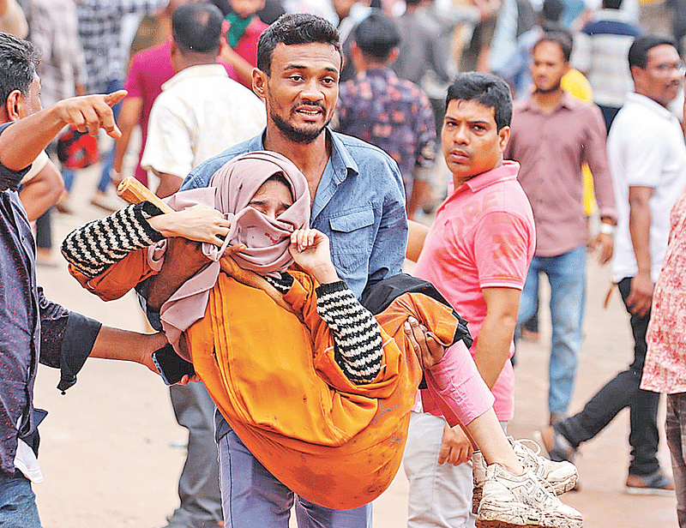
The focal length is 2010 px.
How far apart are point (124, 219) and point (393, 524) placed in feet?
16.1

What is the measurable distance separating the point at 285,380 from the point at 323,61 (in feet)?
3.35

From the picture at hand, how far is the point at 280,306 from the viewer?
5258 millimetres

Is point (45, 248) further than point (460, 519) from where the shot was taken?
Yes

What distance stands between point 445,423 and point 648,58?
16.2ft

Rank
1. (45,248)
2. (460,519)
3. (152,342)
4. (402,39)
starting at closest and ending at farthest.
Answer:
(152,342) < (460,519) < (45,248) < (402,39)

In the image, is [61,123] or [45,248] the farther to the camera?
[45,248]

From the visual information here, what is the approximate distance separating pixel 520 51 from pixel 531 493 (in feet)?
54.5

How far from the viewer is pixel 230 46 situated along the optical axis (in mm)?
13789

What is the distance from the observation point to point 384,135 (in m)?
12.9

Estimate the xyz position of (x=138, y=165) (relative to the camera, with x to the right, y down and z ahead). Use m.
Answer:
(-1.20, -0.58, 11.74)

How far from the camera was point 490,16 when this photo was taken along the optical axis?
24578mm

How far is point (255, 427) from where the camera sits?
203 inches

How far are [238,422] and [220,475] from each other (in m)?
0.47

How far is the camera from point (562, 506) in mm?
5715

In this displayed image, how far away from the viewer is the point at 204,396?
9047 mm

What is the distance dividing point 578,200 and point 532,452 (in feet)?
21.2

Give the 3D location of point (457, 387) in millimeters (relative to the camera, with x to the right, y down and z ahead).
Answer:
(329, 354, 5773)

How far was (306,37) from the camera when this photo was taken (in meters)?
5.63

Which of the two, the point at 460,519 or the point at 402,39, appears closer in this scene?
the point at 460,519

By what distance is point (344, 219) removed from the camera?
5.77 metres

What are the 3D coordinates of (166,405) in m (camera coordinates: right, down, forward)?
(-1.11, 0.89, 12.59)

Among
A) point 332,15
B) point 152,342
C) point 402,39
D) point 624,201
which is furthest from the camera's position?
point 332,15
